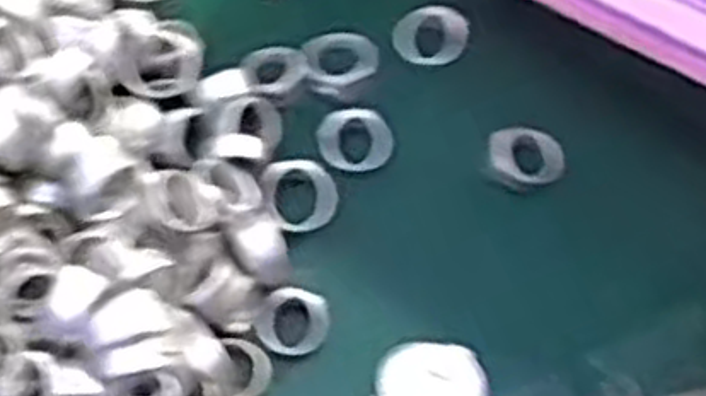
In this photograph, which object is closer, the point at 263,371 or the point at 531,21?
the point at 263,371

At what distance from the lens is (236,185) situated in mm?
461

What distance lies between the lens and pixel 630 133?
48.8cm

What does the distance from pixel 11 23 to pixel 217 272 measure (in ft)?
0.413

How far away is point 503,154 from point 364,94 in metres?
0.061

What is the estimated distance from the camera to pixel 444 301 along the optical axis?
1.480 feet

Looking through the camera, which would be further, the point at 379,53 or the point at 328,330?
the point at 379,53

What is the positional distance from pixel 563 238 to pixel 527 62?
75 mm

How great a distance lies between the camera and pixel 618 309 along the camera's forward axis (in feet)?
1.513

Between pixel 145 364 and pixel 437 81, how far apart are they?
0.179 metres

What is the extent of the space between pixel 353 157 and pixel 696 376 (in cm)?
15.3

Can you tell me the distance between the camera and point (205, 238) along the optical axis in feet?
1.473

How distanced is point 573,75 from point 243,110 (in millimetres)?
136

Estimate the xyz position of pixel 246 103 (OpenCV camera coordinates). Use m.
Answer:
(-0.042, -0.037, 0.472)

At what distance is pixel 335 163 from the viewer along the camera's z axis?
475 mm

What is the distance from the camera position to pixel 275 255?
44.4 centimetres

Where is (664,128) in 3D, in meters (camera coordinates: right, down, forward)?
(0.124, -0.027, 0.488)

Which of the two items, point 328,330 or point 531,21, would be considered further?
point 531,21

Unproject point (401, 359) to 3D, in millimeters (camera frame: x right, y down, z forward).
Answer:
(18, 59, 441)

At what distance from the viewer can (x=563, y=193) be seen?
478 millimetres

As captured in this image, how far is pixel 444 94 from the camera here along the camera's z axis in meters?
0.486
